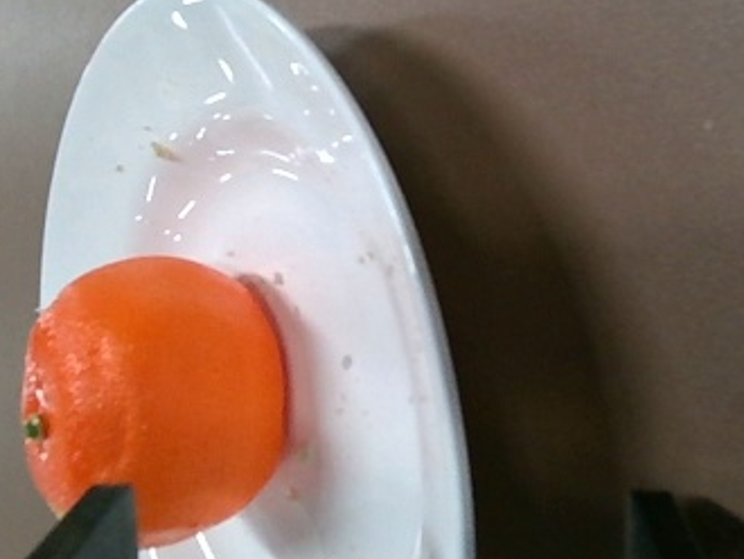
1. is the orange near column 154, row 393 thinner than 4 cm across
no
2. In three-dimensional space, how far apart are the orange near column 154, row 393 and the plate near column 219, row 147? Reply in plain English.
That's roughly 7 cm.
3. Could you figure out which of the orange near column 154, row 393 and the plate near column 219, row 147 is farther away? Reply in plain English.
It's the plate.
